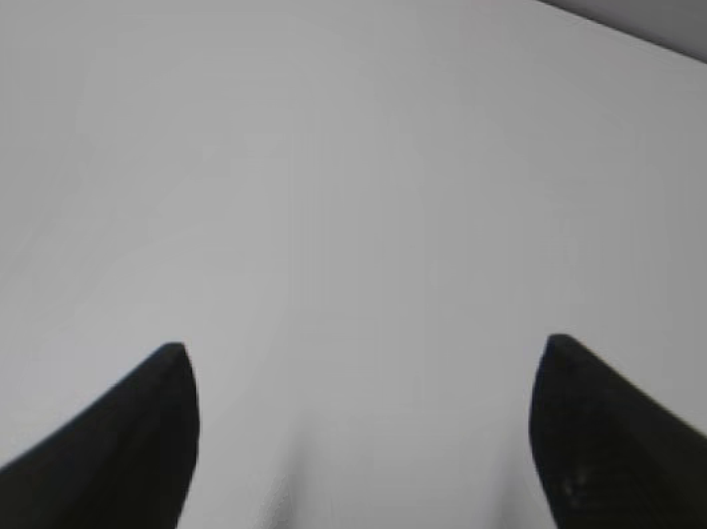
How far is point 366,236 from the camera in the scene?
9.29 inches

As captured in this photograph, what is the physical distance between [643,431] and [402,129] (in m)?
0.182

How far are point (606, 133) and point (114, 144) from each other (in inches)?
7.48

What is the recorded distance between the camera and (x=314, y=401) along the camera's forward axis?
0.216 meters

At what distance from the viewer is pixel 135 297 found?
0.218 metres

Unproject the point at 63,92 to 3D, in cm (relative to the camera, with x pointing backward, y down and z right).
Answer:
(-23.7, -6.1, -10.2)

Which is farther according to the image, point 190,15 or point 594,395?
point 190,15

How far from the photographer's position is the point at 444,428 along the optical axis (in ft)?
0.719

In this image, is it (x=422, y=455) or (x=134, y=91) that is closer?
(x=422, y=455)

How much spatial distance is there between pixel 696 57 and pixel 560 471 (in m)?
0.255

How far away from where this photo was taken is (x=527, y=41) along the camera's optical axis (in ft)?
0.899

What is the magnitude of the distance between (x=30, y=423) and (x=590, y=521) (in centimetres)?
16.9

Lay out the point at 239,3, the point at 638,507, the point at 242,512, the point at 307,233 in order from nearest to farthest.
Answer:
the point at 638,507, the point at 242,512, the point at 307,233, the point at 239,3

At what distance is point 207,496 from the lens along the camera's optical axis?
0.667 ft

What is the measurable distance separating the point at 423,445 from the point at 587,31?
7.51 inches

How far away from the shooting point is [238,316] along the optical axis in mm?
221

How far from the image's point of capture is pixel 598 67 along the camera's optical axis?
0.903ft

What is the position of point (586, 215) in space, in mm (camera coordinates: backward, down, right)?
(-252, -19, 90)

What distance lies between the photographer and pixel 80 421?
91mm

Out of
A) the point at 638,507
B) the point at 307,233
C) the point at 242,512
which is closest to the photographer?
the point at 638,507

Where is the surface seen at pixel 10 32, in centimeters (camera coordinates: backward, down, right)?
(-24.1, -8.4, -12.3)

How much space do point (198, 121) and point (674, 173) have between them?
0.189 metres

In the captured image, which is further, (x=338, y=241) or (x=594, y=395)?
(x=338, y=241)
